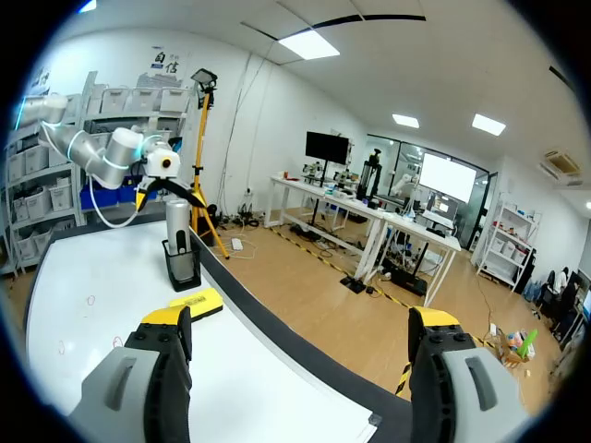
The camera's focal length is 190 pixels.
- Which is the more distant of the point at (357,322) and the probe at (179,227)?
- The point at (357,322)
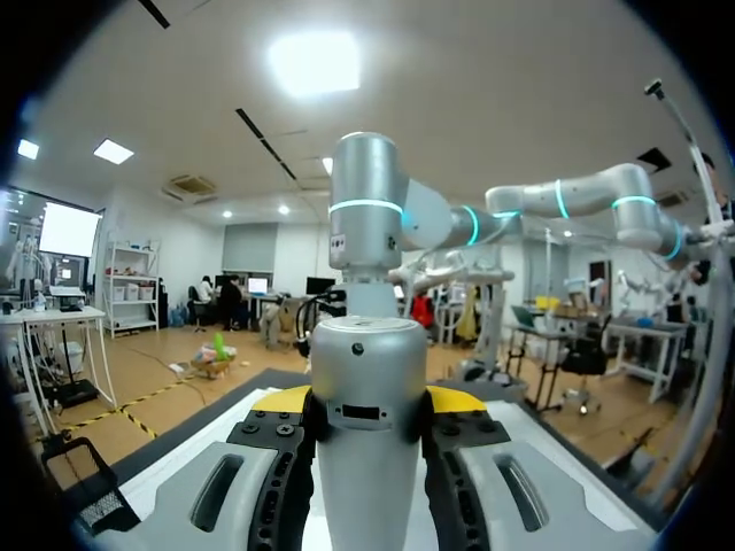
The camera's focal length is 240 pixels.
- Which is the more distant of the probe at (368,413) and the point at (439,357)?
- The point at (439,357)
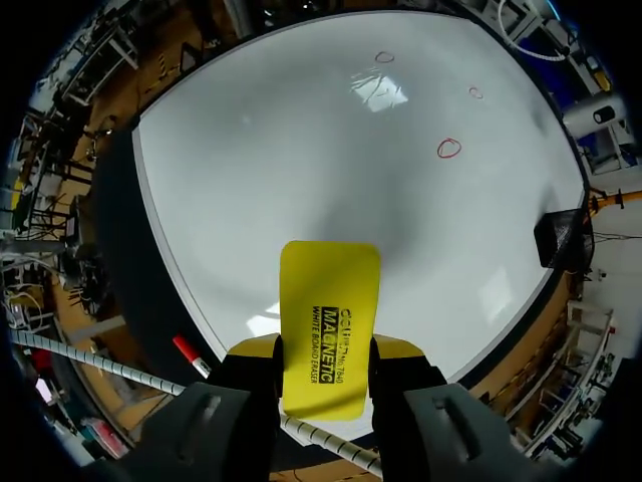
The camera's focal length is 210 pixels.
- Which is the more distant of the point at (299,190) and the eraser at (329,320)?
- The point at (299,190)
